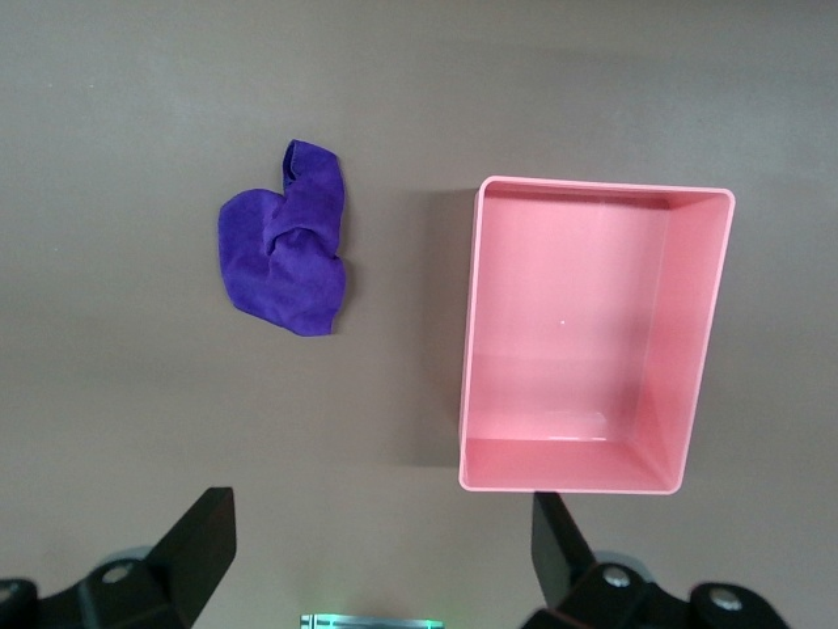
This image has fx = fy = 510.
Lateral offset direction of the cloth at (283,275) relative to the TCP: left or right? left
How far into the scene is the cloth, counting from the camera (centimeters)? 53.8
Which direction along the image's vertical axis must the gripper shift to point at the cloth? up
